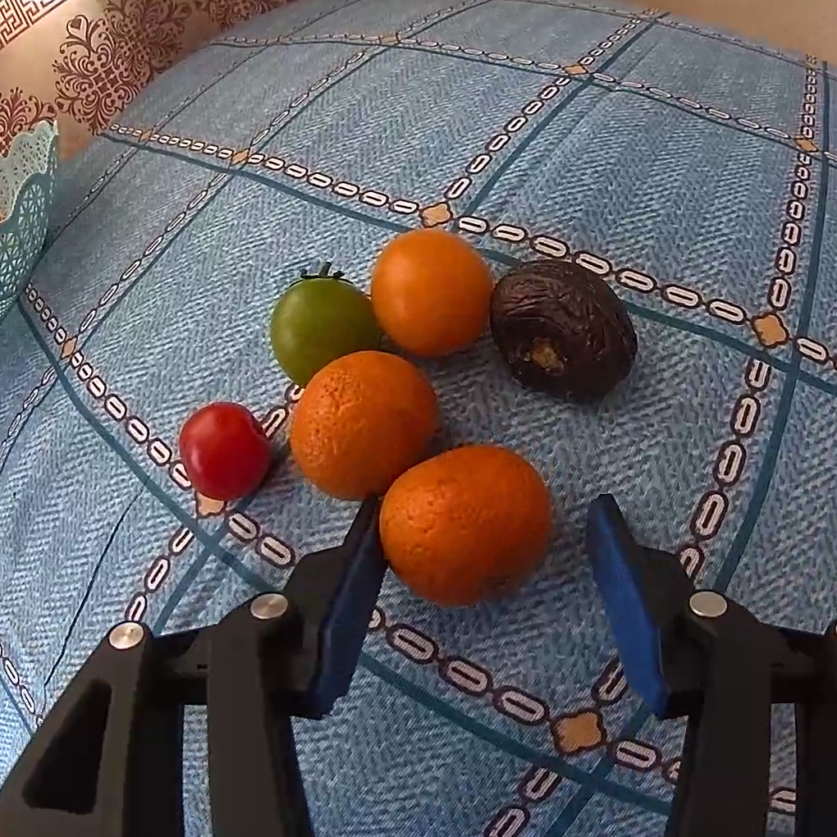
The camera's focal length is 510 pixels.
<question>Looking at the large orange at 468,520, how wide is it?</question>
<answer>Somewhere near 3.7 cm.</answer>
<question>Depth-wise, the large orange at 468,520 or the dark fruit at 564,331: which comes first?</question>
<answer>The large orange is the nearer one.</answer>
